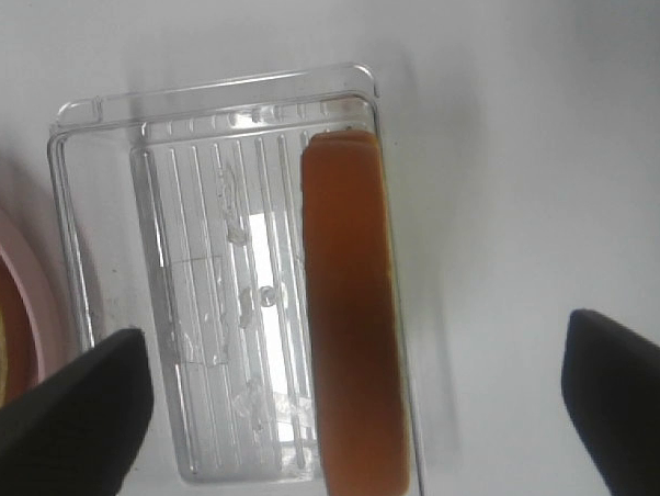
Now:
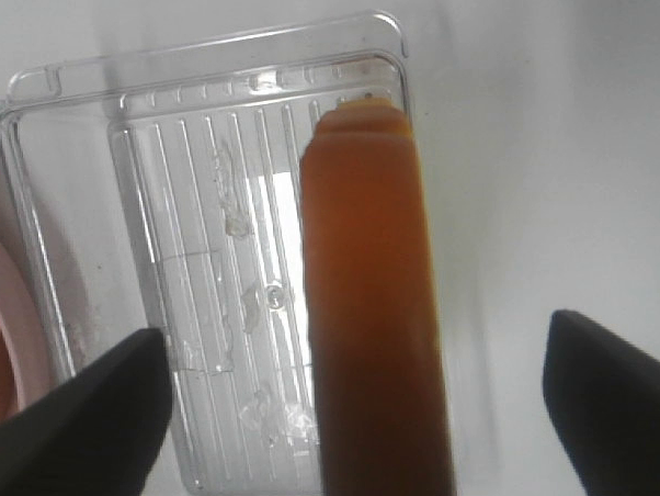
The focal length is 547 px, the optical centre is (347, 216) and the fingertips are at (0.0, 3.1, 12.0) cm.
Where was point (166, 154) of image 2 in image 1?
[178, 174]
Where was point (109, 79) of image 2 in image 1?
[135, 109]
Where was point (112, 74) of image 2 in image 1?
[138, 105]
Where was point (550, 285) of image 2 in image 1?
[502, 288]
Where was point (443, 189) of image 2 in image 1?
[410, 205]
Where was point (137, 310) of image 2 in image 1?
[146, 307]
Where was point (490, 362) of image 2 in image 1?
[451, 355]
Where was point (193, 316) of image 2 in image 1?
[195, 314]
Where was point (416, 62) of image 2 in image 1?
[386, 102]
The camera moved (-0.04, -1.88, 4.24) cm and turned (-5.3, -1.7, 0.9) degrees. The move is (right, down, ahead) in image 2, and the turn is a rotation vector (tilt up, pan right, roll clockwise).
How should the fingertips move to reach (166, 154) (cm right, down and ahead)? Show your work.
Match in image 1: (178, 174)
Lens distortion: small
Corrected for the turn = (178, 174) rotated by (5.3, 1.7, -0.9) degrees = (193, 126)
Parallax in y = 126 − 154 = -28 px
Pixels from centre = 126 − 216 = -90 px
Depth = (focal length × move down − pixels from centre × move ahead) ÷ parallax = (547 × (-1.88) − (-90) × 4.24) ÷ (-28) = (-1028.36 − (-381.6)) ÷ (-28) = -646.76 ÷ (-28) = 23.1 cm
Right of the camera = (x − centre x) × depth ÷ focal length = (166 − 347) × 23.1 ÷ 547 = -7.6 cm
Down from the camera = (y − centre y) × depth ÷ focal length = (154 − 216) × 23.1 ÷ 547 = -2.6 cm
From the fingertips = (right, down, depth) − fingertips = (-7.6, -2.6, 23.1) − (0.0, 3.1, 12.0) = (-7.6, -5.7, 11.1) cm
Would closing now pinch that exact spot? no
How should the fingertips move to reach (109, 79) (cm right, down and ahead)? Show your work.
Match in image 1: (135, 109)
Lens distortion: small
Corrected for the turn = (135, 109) rotated by (5.3, 1.7, -0.9) degrees = (147, 60)
Parallax in x = 147 − 109 = 38 px
Pixels from centre = 147 − 347 = -200 px
Depth = (focal length × move right − pixels from centre × move ahead) ÷ parallax = (547 × (-0.04) − (-200) × 4.24) ÷ 38 = (-21.88 − (-848)) ÷ 38 = 826.12 ÷ 38 = 21.7 cm
Right of the camera = (x − centre x) × depth ÷ focal length = (109 − 347) × 21.7 ÷ 547 = -9.4 cm
Down from the camera = (y − centre y) × depth ÷ focal length = (79 − 216) × 21.7 ÷ 547 = -5.4 cm
From the fingertips = (right, down, depth) − fingertips = (-9.4, -5.4, 21.7) − (0.0, 3.1, 12.0) = (-9.4, -8.5, 9.7) cm
Would closing now pinch that exact spot? no
